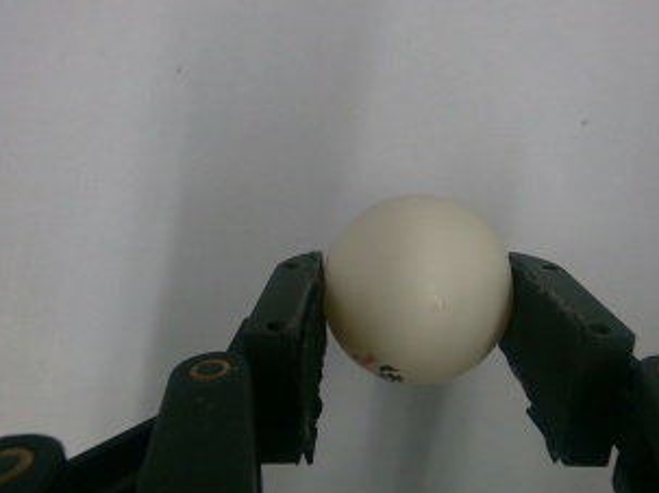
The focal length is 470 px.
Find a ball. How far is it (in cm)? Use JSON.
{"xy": [418, 289], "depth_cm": 7.6}
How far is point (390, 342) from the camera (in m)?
0.077
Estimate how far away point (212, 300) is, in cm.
15.5
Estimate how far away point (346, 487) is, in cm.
15.0
